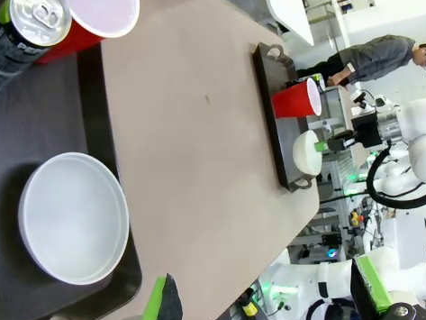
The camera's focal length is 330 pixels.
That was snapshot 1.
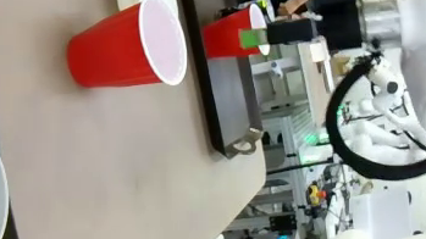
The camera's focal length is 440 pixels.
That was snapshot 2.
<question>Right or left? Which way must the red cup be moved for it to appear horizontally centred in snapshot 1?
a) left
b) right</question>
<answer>a</answer>
